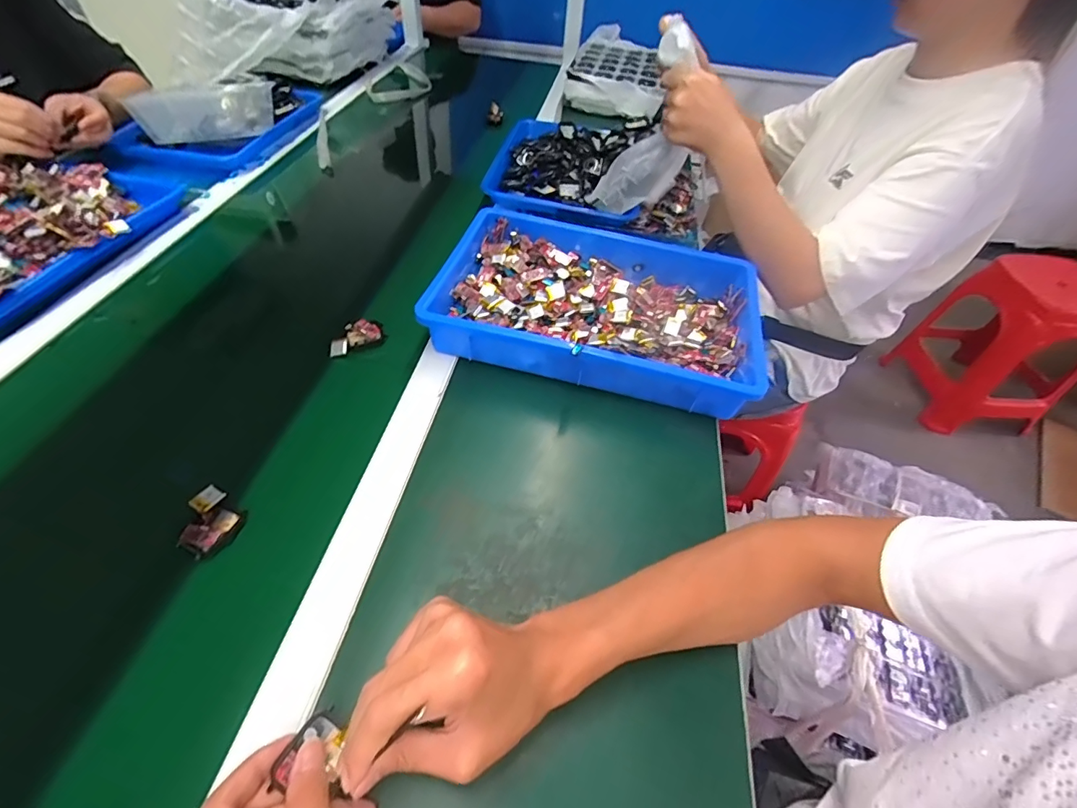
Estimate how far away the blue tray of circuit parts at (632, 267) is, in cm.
58.5
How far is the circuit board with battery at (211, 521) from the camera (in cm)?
40.5
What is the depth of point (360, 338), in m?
0.554
